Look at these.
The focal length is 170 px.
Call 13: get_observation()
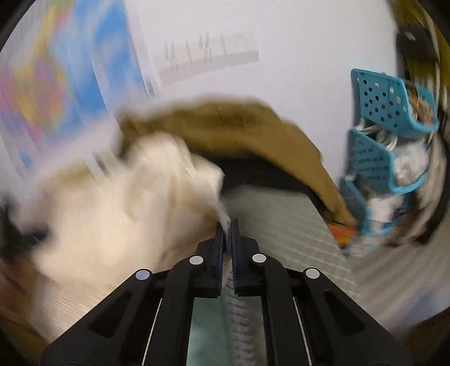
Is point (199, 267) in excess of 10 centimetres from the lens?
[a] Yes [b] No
[b] No
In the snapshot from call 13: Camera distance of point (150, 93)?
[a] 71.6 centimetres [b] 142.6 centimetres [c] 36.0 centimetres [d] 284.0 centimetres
[c] 36.0 centimetres
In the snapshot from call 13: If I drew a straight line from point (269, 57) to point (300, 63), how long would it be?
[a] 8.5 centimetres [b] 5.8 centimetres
[a] 8.5 centimetres
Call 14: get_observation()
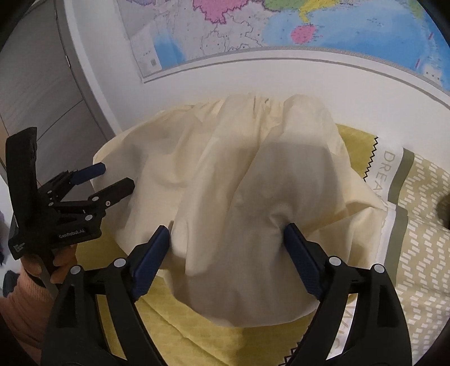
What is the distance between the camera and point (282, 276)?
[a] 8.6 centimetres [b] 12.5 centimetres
[a] 8.6 centimetres
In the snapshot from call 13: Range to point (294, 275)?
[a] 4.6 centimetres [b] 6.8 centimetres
[b] 6.8 centimetres
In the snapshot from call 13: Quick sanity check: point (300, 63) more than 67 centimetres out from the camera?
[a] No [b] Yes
[a] No
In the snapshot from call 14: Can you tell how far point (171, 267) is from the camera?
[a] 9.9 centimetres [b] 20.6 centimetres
[a] 9.9 centimetres
